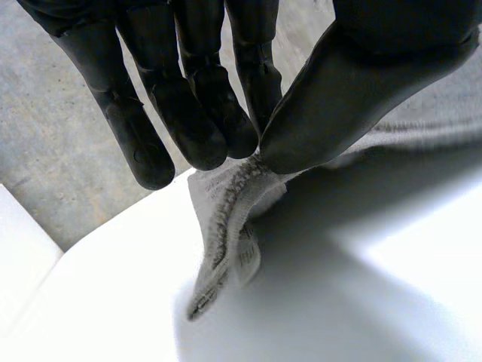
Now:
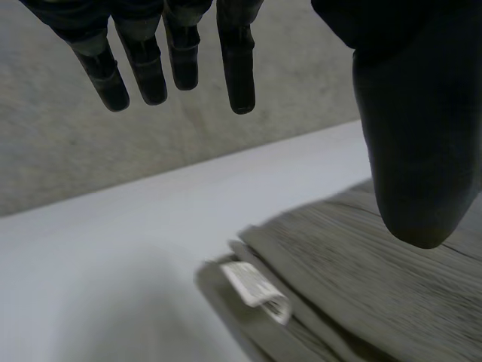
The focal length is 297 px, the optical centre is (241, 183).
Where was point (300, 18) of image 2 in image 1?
out of view
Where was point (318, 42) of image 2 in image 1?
out of view
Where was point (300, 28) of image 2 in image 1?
out of view
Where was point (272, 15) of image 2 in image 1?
out of view
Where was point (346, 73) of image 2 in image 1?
out of view
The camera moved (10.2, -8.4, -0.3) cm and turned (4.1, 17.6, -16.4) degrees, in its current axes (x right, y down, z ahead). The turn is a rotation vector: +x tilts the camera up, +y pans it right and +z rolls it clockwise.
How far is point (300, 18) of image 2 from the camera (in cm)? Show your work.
In image 1: out of view, so can't triangulate
Estimated depth ≈ 71.4 cm
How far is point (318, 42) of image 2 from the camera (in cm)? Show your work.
In image 1: out of view, so can't triangulate
Estimated depth ≈ 75.9 cm
